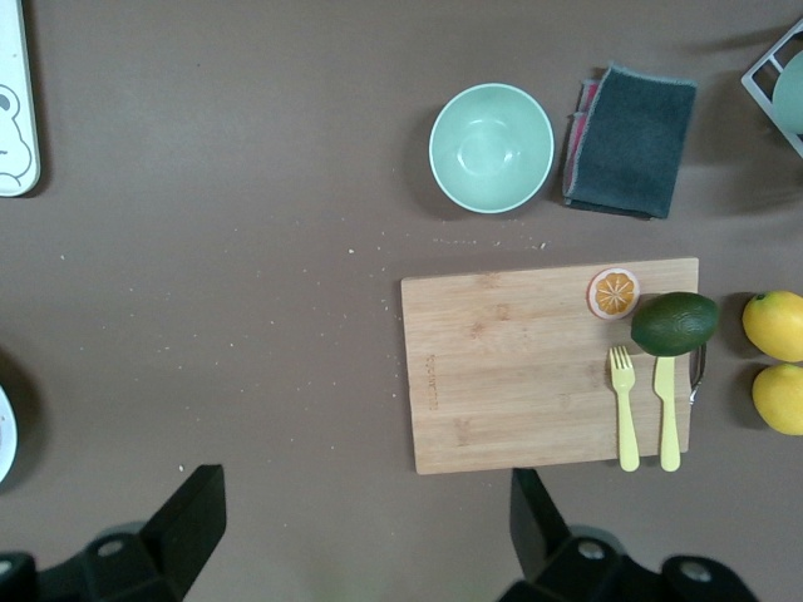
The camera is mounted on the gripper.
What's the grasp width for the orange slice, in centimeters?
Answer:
roughly 5.7 centimeters
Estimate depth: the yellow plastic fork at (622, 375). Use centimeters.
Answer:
roughly 54.6 centimeters
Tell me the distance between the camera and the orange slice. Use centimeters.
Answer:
roughly 53.4 centimeters
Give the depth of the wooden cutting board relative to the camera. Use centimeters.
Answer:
roughly 55.6 centimeters
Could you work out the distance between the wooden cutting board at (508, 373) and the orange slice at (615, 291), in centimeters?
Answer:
roughly 14.8 centimeters
